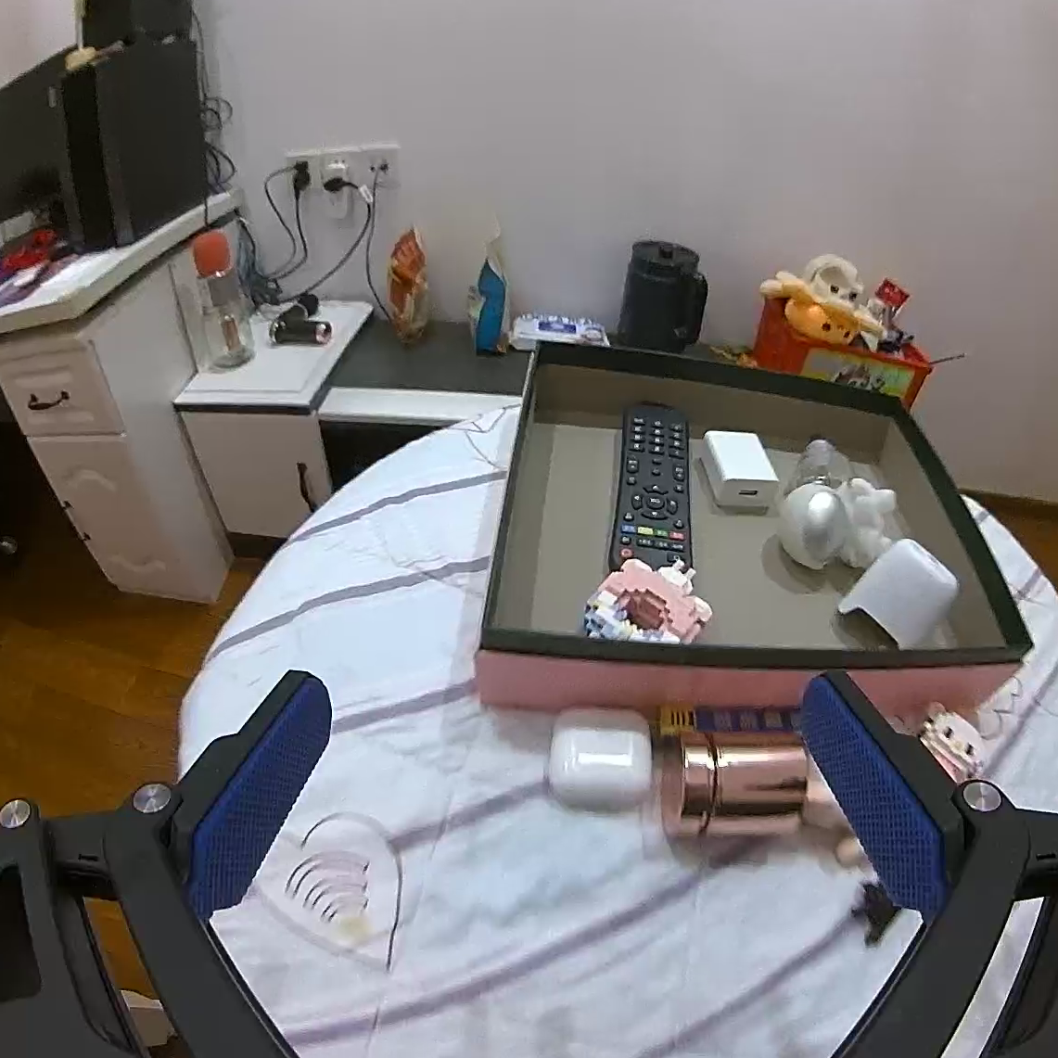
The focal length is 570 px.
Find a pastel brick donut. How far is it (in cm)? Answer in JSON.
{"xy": [647, 611], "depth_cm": 26.5}
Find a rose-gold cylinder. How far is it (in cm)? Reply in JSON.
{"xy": [731, 787], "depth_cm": 19.0}
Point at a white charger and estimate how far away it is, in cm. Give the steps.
Pixel: (738, 467)
Opposite edges: (724, 431), (754, 512)
Span in the image = sqrt((754 - 724)^2 + (512 - 431)^2) = 86 px
True span ≈ 5.7 cm
Depth = focal length * true span / span in the image = 570 * 5.7 / 86 = 37.8 cm
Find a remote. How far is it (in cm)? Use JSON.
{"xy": [652, 486], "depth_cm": 33.6}
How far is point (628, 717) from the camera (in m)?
0.23
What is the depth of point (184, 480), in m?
0.94
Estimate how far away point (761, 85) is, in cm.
80.9
